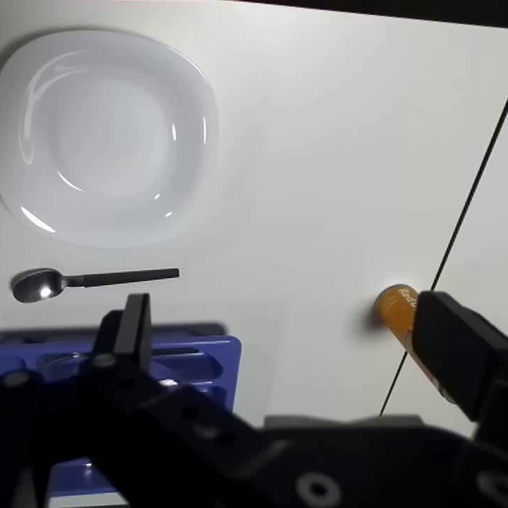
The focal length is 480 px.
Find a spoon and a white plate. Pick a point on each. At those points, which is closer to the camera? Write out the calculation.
Spoon: at (123, 276), depth ~ 57.0 cm
White plate: at (109, 134), depth ~ 49.1 cm
Compare the depths: 49.1 < 57.0
Closer: white plate
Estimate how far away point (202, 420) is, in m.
0.09
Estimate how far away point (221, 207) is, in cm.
54.7
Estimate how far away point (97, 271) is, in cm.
56.7
